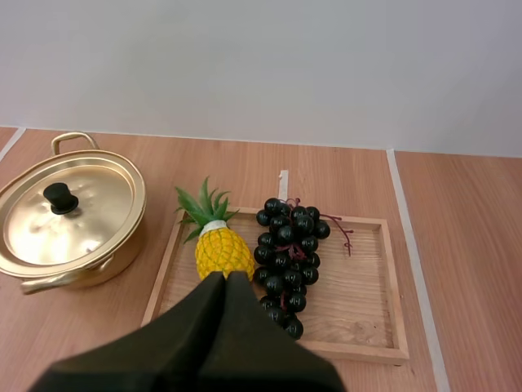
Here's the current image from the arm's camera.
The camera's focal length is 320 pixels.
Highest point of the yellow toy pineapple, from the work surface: 2.6 in
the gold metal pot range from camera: 13.0 in
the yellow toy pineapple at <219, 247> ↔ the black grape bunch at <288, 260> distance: 2.8 in
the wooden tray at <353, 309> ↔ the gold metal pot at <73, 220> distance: 12.2 in
